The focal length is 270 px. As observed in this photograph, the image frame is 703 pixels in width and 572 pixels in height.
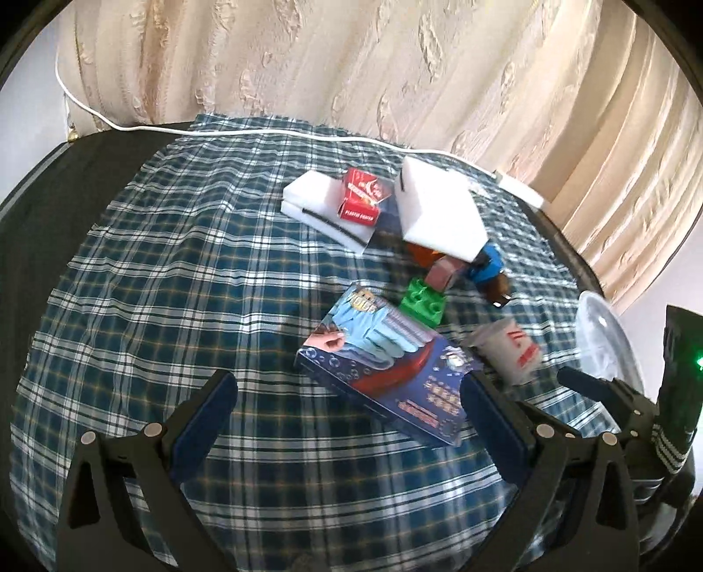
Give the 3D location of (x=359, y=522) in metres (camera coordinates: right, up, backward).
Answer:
(0.007, -0.119, -0.103)

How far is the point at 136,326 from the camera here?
13.5cm

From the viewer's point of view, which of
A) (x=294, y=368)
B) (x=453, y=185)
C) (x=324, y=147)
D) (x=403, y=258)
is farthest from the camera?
(x=324, y=147)

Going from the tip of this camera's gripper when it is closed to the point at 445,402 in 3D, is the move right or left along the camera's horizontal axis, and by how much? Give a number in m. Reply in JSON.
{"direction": "right", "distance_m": 0.055}

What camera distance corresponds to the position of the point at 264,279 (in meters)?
0.187

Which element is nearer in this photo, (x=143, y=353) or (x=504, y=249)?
(x=143, y=353)

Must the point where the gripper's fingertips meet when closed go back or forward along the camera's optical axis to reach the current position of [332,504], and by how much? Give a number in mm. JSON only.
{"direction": "back", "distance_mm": 23}

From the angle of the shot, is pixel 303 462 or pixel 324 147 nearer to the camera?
pixel 303 462

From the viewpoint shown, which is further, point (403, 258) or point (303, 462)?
point (403, 258)

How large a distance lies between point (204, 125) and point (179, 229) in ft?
0.951

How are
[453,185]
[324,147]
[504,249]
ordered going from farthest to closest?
[324,147]
[504,249]
[453,185]

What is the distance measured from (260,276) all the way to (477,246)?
0.525ft

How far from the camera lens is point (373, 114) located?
0.419 m

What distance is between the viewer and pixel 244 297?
173 mm

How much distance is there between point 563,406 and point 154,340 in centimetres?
34.1

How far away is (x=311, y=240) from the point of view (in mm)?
226

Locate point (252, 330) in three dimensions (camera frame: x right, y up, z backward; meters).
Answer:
(-0.058, -0.022, -0.160)

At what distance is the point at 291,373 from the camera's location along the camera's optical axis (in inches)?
5.88

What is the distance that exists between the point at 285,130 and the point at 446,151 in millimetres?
326

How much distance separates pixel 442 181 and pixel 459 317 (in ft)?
0.374

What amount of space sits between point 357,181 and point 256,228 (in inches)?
3.70

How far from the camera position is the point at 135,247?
0.171 m

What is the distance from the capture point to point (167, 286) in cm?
15.9

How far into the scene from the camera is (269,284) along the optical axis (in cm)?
18.5

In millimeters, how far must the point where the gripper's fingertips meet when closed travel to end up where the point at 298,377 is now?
36

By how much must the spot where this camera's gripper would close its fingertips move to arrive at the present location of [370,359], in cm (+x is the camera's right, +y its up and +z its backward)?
(1.3, 0.1, -0.9)

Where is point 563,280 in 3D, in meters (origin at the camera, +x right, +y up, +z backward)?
(0.345, 0.023, -0.327)
